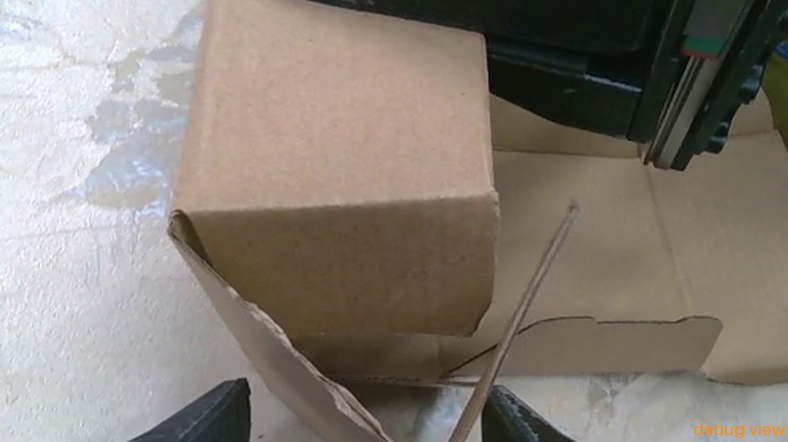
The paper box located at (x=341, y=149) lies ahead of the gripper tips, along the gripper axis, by 0.011 m.
